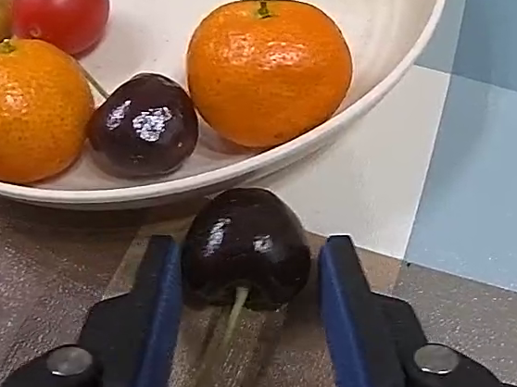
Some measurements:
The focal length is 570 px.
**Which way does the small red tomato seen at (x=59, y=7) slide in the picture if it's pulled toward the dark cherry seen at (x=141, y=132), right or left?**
Right.

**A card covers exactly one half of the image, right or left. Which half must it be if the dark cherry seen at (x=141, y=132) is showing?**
Right.

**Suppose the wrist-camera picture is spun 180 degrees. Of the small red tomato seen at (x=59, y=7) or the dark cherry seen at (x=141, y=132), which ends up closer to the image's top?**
The dark cherry.

